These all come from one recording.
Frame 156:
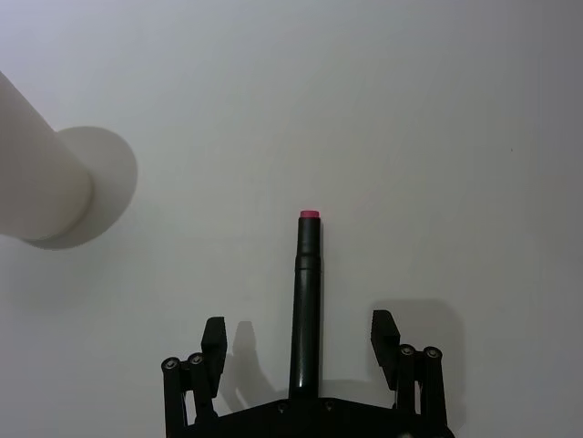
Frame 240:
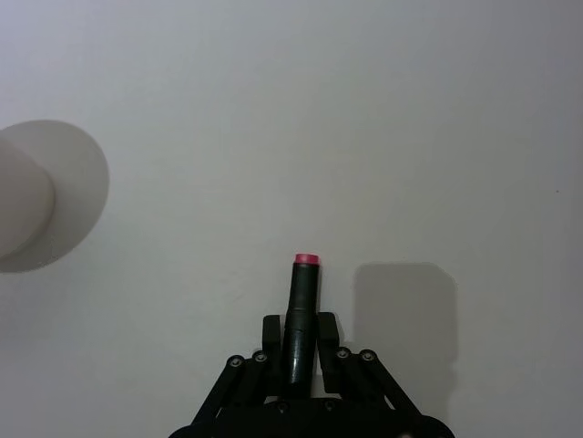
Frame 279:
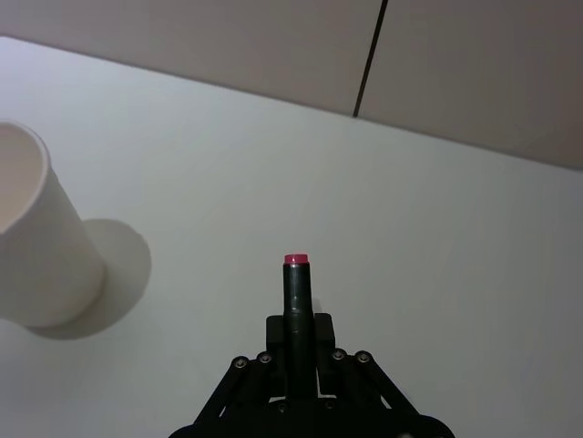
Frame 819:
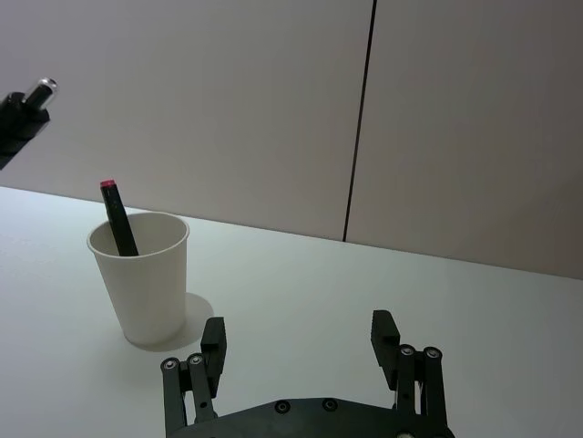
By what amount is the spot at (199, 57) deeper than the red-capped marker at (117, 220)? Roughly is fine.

about 6 inches

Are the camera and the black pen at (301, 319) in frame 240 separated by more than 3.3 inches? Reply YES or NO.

YES

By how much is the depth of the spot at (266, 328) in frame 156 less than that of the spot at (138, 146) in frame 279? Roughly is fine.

4 inches

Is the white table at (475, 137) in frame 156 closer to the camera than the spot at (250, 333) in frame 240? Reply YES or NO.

NO

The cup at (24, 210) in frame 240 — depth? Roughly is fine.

about 7 inches

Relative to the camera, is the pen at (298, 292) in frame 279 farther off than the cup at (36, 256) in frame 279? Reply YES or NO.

NO

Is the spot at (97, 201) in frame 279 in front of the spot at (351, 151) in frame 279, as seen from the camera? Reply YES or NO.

YES

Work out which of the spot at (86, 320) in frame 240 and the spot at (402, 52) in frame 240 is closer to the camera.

the spot at (86, 320) in frame 240

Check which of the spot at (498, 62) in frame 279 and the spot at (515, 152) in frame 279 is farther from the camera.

the spot at (515, 152) in frame 279

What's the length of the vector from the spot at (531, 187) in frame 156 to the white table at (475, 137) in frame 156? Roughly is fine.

about 2 inches

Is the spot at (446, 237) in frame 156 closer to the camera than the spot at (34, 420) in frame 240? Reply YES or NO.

NO

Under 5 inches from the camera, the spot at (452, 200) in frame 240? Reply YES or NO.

NO

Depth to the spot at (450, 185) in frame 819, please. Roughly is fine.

about 19 inches

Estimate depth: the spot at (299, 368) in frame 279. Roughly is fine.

about 6 inches

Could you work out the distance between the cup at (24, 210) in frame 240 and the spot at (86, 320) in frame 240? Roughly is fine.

about 3 inches

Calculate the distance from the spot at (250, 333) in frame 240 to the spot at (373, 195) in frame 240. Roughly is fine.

about 4 inches

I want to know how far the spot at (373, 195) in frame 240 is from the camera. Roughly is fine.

about 9 inches

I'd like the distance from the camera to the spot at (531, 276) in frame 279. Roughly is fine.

about 11 inches

